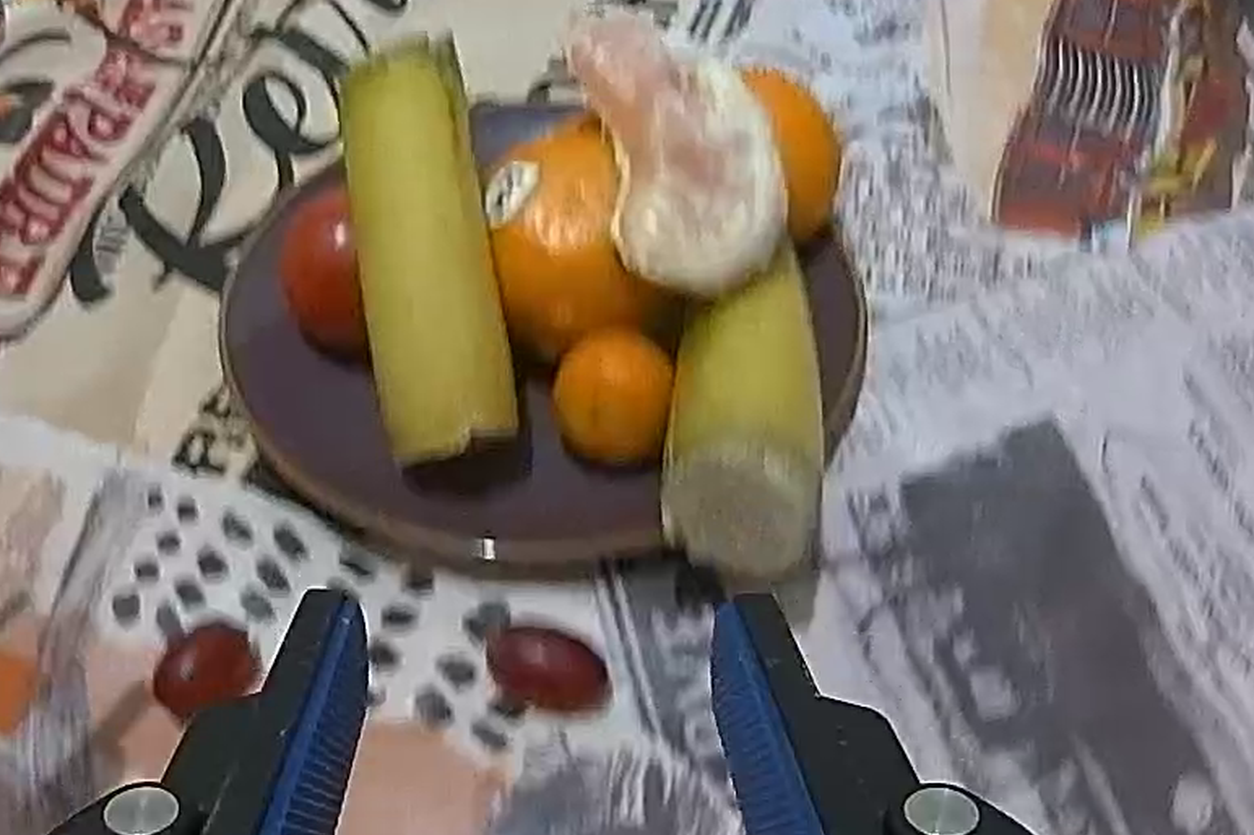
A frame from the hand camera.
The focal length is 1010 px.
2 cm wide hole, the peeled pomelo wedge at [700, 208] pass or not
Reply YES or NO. NO
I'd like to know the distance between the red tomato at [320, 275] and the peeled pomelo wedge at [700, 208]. Approximately 10.7 cm
